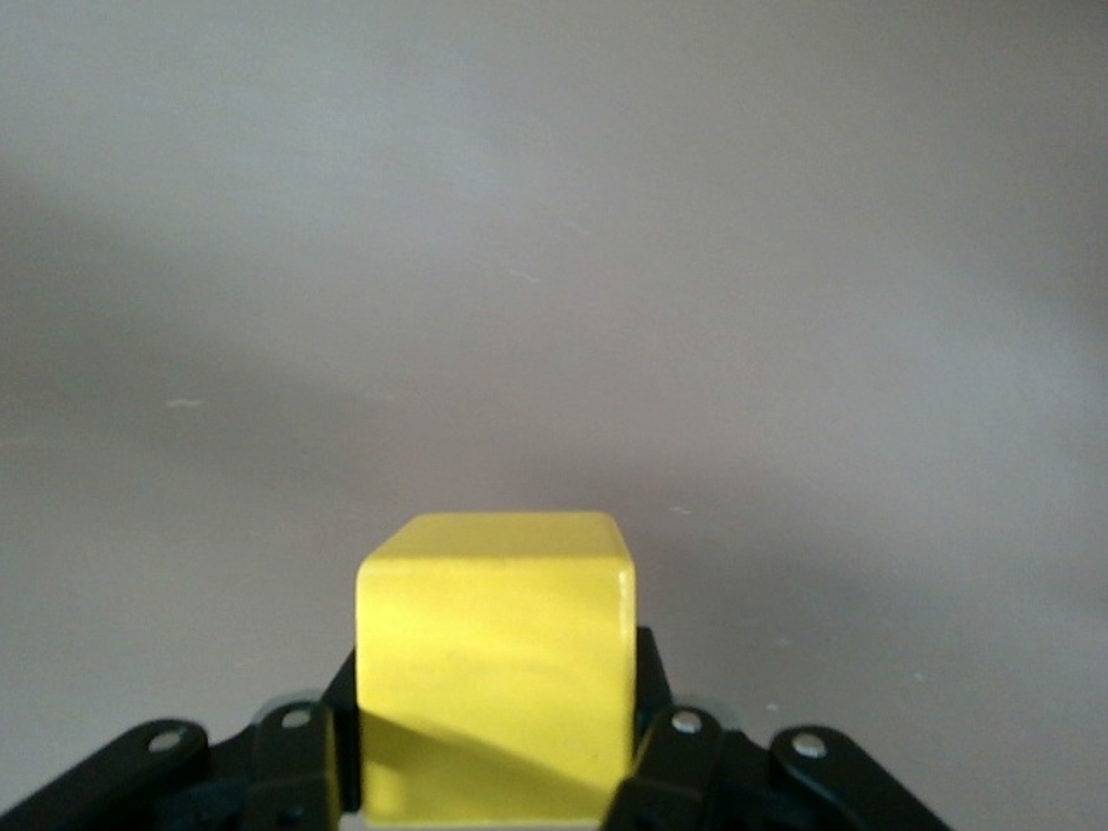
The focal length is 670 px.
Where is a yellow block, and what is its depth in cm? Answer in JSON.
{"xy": [497, 615], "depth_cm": 12.0}
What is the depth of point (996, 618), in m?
0.34
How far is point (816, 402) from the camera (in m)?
0.33
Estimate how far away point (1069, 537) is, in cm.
33.0
